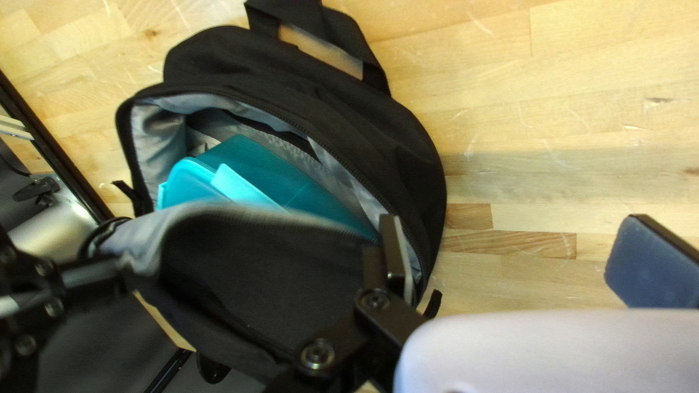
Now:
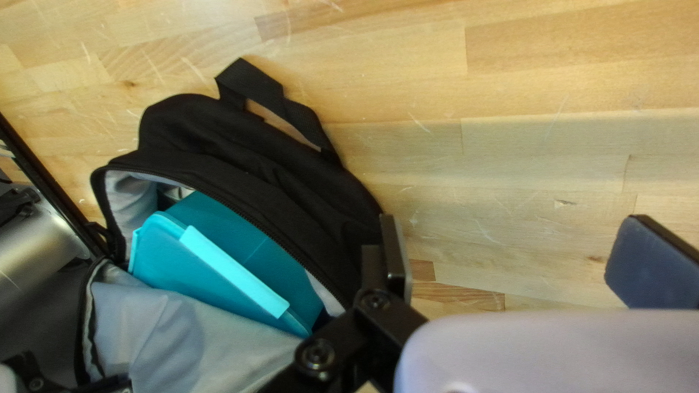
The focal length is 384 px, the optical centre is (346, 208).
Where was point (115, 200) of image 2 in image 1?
[142, 147]
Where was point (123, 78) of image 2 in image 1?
[144, 27]
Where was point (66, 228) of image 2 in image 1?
[85, 217]
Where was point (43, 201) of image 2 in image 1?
[62, 189]
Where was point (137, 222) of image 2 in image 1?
[166, 177]
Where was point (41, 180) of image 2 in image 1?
[60, 164]
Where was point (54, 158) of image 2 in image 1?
[73, 138]
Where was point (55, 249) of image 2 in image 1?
[74, 238]
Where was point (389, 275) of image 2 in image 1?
on the gripper
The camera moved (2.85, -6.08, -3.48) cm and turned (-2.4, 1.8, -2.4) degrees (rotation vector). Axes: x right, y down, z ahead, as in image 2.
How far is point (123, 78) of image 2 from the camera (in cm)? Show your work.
In image 1: (144, 27)
Lens distortion: small
With the camera's turn undone = (144, 27) rotated by (2.4, -1.8, 2.4) degrees = (132, -5)
Disparity in y = -5 − 78 = -83 px
Pixels from centre = -5 − 208 = -213 px
Depth = (focal length × move down − pixels from centre × move ahead) ÷ disparity = (384 × (-6.08) − (-213) × (-3.48)) ÷ (-83) = (-2334.72 − 741.24) ÷ (-83) = -3075.96 ÷ (-83) = 37.1 cm
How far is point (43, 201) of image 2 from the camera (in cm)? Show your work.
In image 1: (62, 189)
Lens distortion: small
With the camera's turn undone = (62, 189) rotated by (2.4, -1.8, 2.4) degrees = (43, 160)
Disparity in y = 160 − 201 = -41 px
Pixels from centre = 160 − 208 = -48 px
Depth = (focal length × move down − pixels from centre × move ahead) ÷ disparity = (384 × (-6.08) − (-48) × (-3.48)) ÷ (-41) = (-2334.72 − 167.04) ÷ (-41) = -2501.76 ÷ (-41) = 61.0 cm
